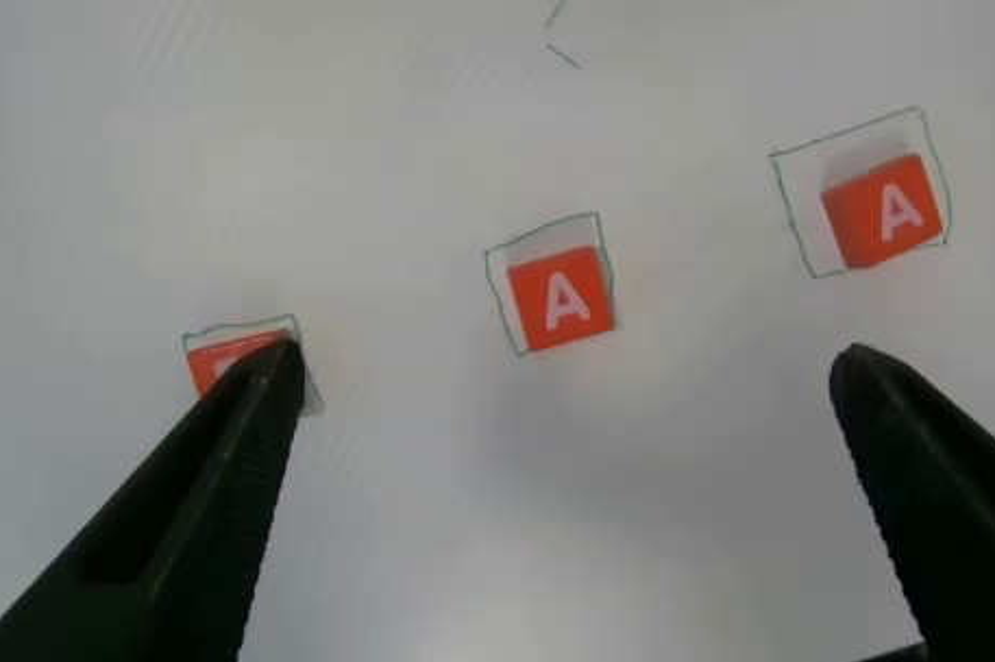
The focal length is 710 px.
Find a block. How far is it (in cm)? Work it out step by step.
Pixel: (880, 207)
Edge pixels: (868, 173), (900, 252)
Size in the image = √((900 − 868)² + (252 − 173)²) = 85 px
Actual size ≈ 2.9 cm
Distance from the camera = focal length × actual size / size in the image = 710 × 2.9 / 85 = 24.2 cm
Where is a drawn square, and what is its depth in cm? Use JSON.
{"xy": [813, 166], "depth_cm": 24.7}
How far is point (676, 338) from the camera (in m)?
0.26
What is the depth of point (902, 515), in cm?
10.0
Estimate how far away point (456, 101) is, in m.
0.23
